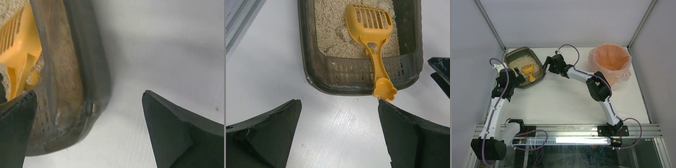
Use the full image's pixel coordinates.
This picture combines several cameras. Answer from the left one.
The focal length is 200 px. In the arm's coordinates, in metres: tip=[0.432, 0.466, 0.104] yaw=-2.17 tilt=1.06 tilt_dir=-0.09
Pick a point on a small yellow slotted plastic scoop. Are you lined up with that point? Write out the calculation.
Small yellow slotted plastic scoop: at (16, 50)
Going straight down, the gripper lands at: (138, 87)
Error right in the image ≈ -0.118 m
Error up in the image ≈ 0.041 m
Image right, in the arm's axes = (cos(yaw), sin(yaw)) = (cos(-2.17), sin(-2.17)) = (-0.564, -0.826)
Image up, in the arm's axes = (-sin(yaw), cos(yaw)) = (0.826, -0.564)
Move = error right · image right + error up · image up = -0.118 · (-0.564, -0.826) + 0.041 · (0.826, -0.564) = (0.100, 0.074) m
New position = tip + move = (0.432, 0.466) + (0.100, 0.074) = (0.532, 0.540) m
Length of the move = √(0.100² + 0.074²) = 0.124 m
Lined up (within 0.02 m)? 0.124 ≥ 0.02, so no
